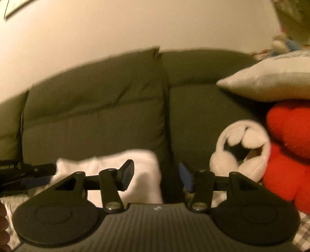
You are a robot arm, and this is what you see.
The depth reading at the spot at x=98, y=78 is 42 centimetres.
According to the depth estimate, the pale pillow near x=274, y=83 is 24 centimetres from the camera.
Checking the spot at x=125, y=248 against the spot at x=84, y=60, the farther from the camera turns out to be the spot at x=84, y=60.
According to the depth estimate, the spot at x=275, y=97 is 27 centimetres from the camera.
